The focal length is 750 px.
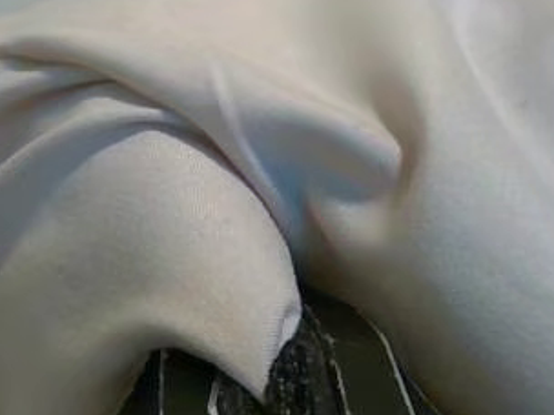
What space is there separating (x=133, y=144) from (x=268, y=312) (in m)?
0.03

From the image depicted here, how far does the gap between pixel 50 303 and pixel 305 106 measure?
0.04 m

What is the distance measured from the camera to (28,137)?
0.10 m

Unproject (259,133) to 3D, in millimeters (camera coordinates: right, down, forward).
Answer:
(-2, -9, 90)

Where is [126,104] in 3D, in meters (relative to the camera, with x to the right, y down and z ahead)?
(-0.019, -0.013, 0.094)

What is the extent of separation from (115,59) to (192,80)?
0.01 m

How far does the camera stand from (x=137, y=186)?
0.276ft

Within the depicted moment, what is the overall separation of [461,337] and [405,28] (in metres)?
0.05

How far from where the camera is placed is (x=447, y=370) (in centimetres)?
7.9

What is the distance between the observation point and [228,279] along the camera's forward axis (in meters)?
0.07

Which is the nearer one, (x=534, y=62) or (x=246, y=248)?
(x=246, y=248)

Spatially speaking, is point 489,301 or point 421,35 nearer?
point 489,301

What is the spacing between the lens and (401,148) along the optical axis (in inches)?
3.56

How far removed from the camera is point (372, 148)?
0.292 feet

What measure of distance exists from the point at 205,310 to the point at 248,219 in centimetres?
1.4

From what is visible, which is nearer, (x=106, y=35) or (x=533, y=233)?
(x=533, y=233)

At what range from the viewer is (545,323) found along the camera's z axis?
76mm

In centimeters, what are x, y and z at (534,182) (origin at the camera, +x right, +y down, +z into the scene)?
(2.9, -0.3, 8.9)

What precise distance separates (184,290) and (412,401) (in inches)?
0.97

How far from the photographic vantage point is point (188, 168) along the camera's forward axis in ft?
0.28

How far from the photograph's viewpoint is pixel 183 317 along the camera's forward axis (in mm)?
73
